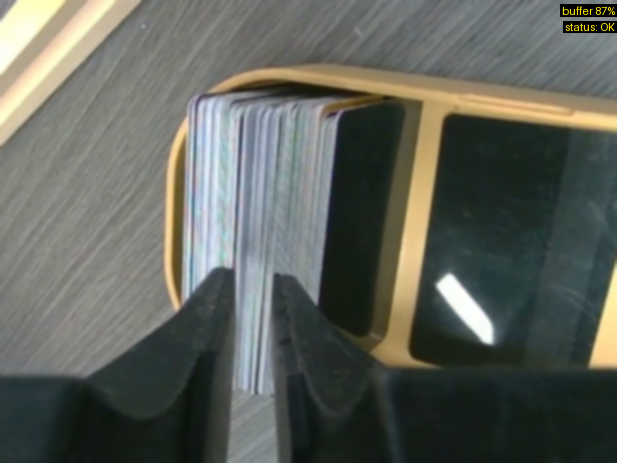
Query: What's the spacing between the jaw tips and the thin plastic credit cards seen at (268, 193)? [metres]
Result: 0.023 metres
